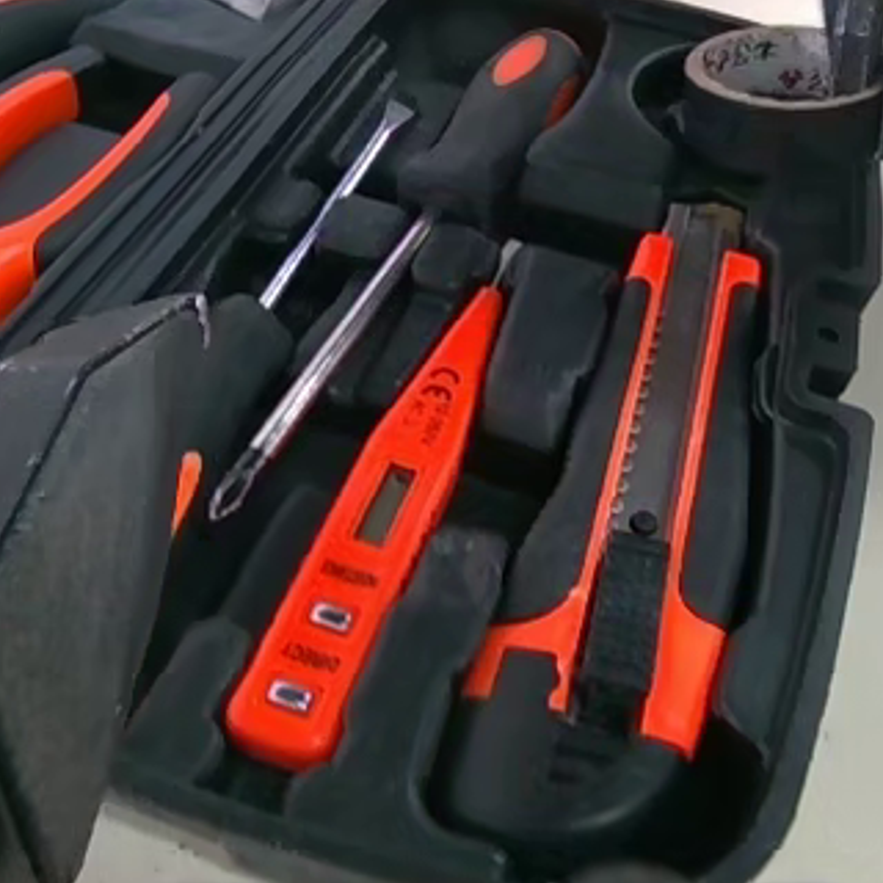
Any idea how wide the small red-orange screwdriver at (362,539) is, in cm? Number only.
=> 1.7
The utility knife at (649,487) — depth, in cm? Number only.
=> 19.3
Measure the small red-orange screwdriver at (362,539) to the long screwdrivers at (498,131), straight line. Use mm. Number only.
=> 116
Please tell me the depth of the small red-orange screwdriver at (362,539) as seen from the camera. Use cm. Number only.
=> 18.0
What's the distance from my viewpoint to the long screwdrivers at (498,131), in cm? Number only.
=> 26.2
